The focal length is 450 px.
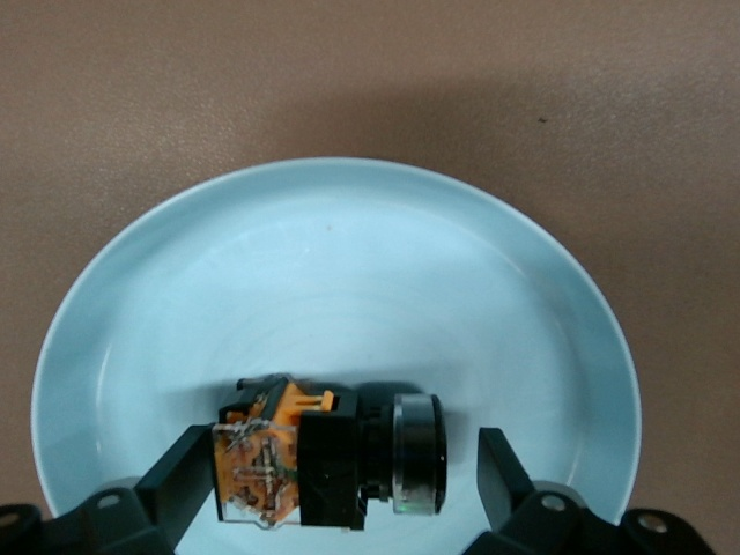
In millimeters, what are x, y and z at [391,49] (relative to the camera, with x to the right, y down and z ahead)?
(5, -66, 126)

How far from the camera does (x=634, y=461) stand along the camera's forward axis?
0.448 ft

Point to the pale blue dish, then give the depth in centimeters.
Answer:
(346,231), 13.4 centimeters

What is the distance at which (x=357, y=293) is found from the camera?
14.0 cm

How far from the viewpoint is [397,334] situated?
0.474 ft

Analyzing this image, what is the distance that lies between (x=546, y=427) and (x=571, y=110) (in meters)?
0.102

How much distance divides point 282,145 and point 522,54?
0.241 ft

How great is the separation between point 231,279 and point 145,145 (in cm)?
4.7

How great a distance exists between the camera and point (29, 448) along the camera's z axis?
0.160 meters

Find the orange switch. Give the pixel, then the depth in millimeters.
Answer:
[330, 457], 125 millimeters

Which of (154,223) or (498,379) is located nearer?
(154,223)

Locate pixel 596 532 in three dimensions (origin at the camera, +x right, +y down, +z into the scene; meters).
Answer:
(0.051, 0.057, 0.101)

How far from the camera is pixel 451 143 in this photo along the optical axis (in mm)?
133

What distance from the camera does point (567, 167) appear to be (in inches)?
5.33

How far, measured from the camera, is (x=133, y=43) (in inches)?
4.91

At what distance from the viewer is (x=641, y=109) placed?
0.131m

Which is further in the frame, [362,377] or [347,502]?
[362,377]

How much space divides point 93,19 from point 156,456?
0.449 ft
